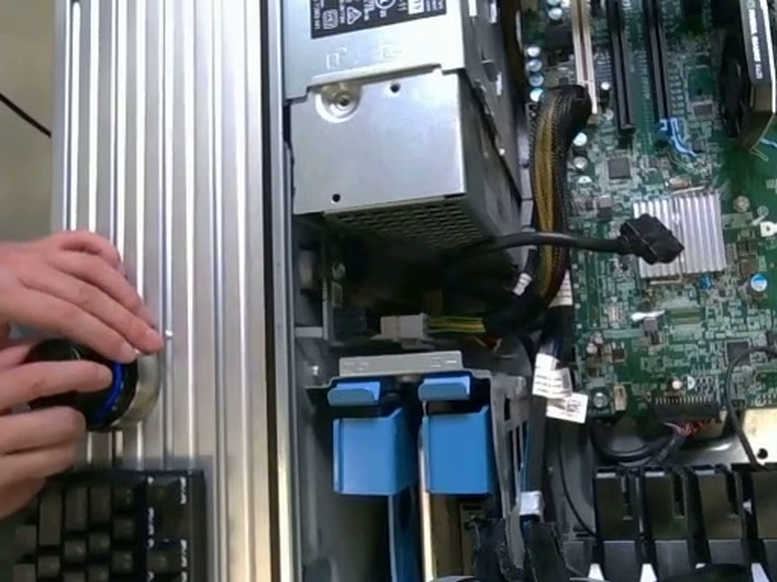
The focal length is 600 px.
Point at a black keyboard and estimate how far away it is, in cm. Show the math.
Position in the image: (111, 552)
Edges: (14, 571), (203, 571)
Size in the image = 203 − 14 = 189 px
Actual size ≈ 12.3 cm
Distance = focal length × actual size ÷ size in the image = 600 × 12.3 ÷ 189 = 39.0 cm
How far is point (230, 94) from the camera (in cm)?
42.3
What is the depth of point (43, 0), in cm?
155.1
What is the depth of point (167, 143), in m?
0.431
